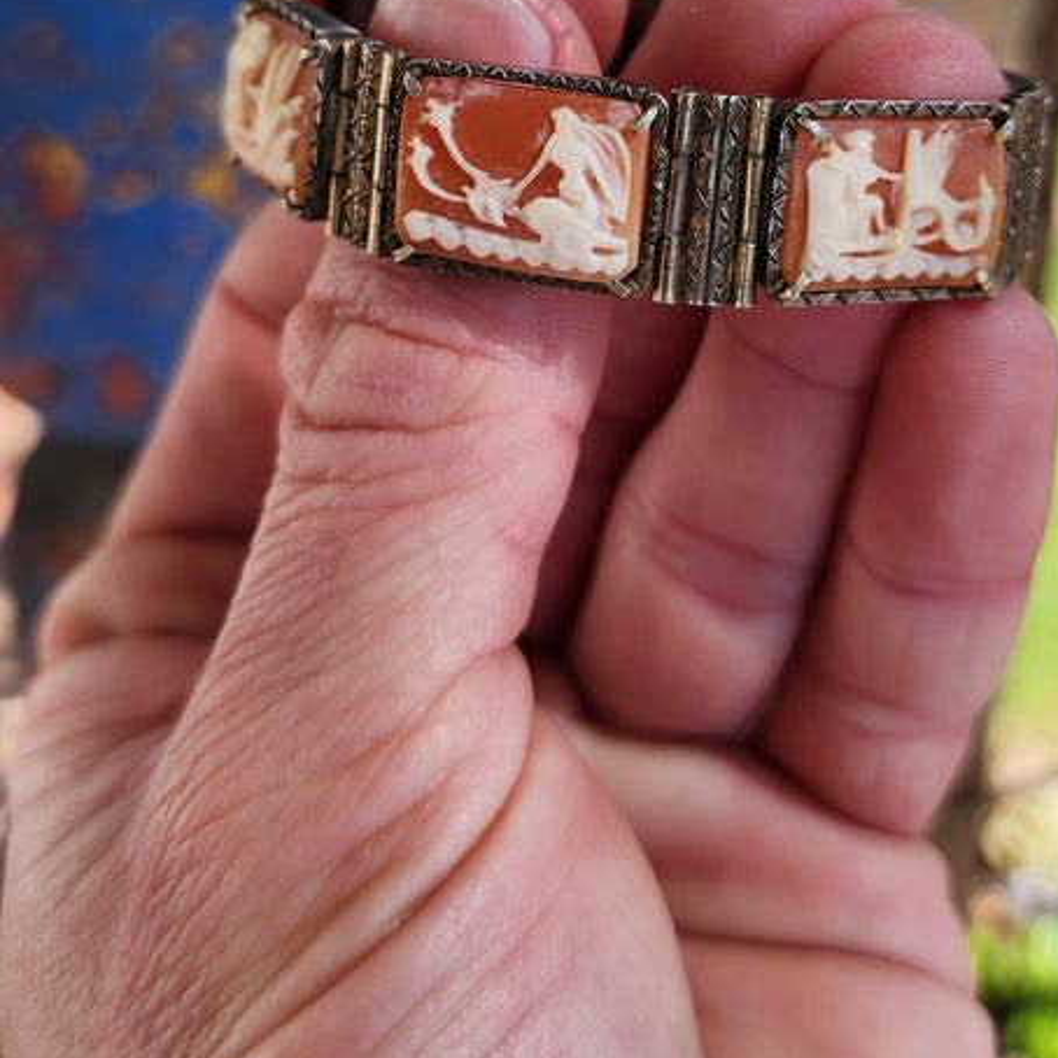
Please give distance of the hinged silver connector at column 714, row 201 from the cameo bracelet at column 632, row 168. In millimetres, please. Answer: Approx. 8 millimetres.
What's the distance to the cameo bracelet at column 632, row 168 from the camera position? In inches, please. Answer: Approx. 7.5 inches.
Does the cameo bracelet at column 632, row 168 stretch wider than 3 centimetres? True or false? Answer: False.
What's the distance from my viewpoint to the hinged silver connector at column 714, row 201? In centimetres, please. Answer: Approx. 19.6 centimetres.
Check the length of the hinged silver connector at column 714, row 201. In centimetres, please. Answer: Approx. 1.6 centimetres.
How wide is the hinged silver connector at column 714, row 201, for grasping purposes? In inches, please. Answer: Approx. 0.3 inches.
